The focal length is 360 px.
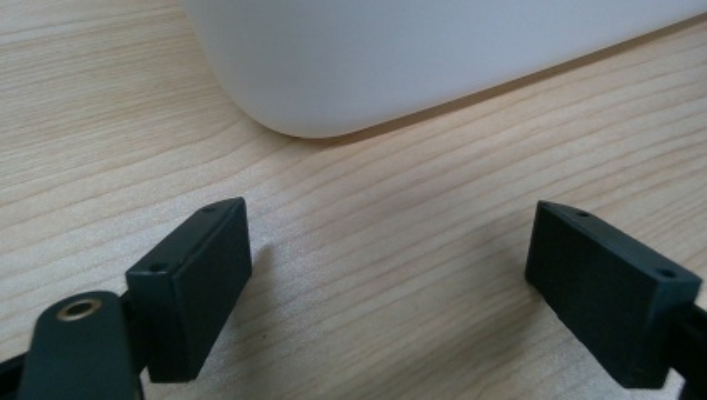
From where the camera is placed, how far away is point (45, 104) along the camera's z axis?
13.6cm

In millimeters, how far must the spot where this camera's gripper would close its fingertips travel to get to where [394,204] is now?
8

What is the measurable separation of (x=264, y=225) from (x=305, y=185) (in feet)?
0.061

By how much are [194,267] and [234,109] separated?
0.277 ft

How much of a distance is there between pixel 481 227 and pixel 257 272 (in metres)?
0.069

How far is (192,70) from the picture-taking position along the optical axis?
144mm

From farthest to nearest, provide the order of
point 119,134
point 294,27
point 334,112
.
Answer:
point 119,134 > point 334,112 > point 294,27

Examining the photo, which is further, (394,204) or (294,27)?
(394,204)

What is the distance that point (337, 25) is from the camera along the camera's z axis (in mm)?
86

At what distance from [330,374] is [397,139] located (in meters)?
0.078

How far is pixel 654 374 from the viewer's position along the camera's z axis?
0.060 m

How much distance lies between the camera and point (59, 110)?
0.440ft

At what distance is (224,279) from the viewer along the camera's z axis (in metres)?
0.078

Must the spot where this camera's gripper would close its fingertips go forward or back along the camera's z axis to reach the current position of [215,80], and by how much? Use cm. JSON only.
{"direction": "forward", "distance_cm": 2.8}

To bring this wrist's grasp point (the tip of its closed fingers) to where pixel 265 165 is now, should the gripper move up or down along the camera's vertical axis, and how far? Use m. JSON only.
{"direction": "up", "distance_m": 0.019}

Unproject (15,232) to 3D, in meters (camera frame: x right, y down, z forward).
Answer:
(-0.104, 0.010, 0.111)

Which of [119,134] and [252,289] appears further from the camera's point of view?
[119,134]

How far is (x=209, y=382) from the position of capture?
93 millimetres

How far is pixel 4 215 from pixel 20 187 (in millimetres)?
10

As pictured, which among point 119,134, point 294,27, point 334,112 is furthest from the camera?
point 119,134

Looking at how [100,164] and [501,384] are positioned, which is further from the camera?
[100,164]

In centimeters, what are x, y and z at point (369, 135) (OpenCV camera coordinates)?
(0.5, -2.3, 12.8)

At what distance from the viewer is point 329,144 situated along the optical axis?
0.127 meters

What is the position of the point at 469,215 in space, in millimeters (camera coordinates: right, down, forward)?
(36, 5, 114)

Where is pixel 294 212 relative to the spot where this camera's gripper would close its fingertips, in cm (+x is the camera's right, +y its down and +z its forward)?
(-2.8, -0.4, 0.1)

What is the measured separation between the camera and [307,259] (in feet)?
0.354
